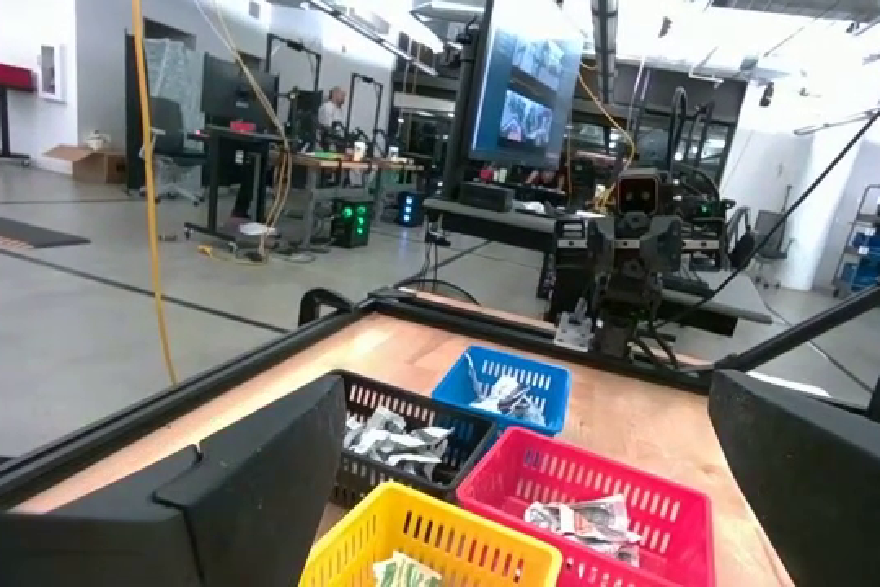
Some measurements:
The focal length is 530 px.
Straight-line distance, gripper fingertips to the small yellow plastic tray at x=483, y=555?
Options: 36.4 centimeters | 22.9 centimeters | 14.5 centimeters | 57.7 centimeters

22.9 centimeters

